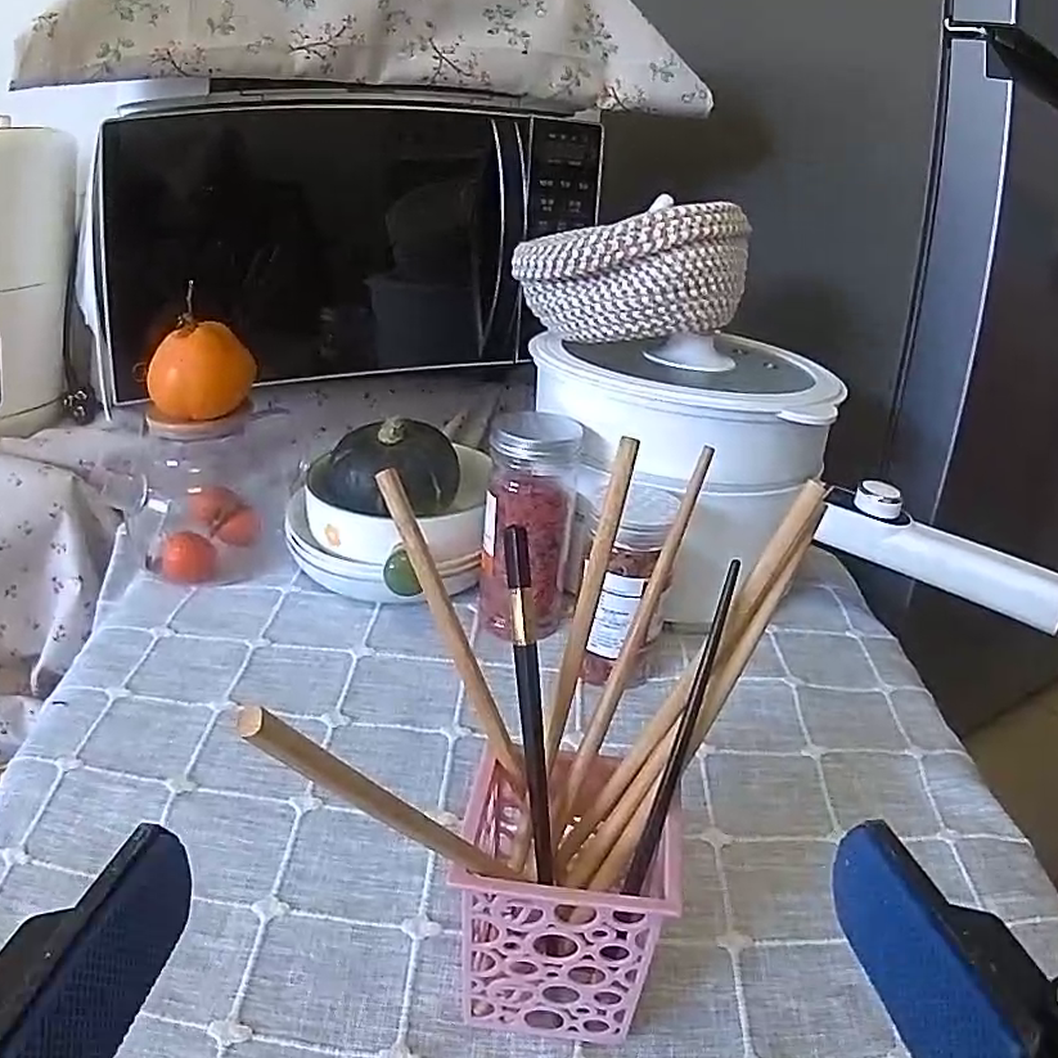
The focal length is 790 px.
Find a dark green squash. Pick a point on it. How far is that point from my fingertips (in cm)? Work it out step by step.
Where the fingertips would meet: pixel (514, 819), depth ≈ 13.1 cm
Dark green squash: pixel (421, 454), depth ≈ 56.4 cm
Ahead = object depth - fingertip depth = 56.4 - 13.1 = 43.3 cm
Right of the fingertips ≈ -6.9 cm
Down from the fingertips ≈ -15.0 cm
Straight-line distance = sqrt(ahead^2 + right^2 + down^2) = sqrt(43.3^2 + (-6.9)^2 + (-15.0)^2) = 46.3 cm
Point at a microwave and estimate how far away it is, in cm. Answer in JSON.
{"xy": [349, 228], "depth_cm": 59.7}
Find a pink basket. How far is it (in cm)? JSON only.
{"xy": [549, 959], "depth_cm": 26.6}
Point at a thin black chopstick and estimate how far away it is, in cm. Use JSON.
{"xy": [541, 784], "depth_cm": 28.0}
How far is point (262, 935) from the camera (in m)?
0.33
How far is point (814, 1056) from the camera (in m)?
0.28
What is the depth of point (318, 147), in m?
0.55
